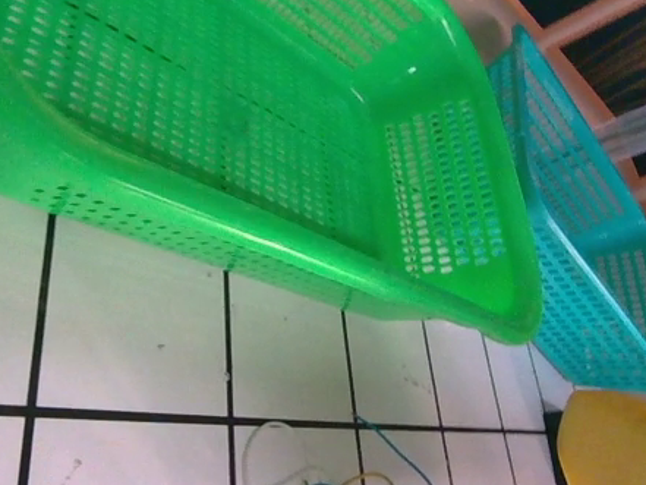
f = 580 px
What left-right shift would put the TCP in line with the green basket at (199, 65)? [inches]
left 1.6 in
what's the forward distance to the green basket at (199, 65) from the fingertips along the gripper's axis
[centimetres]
28.3 cm
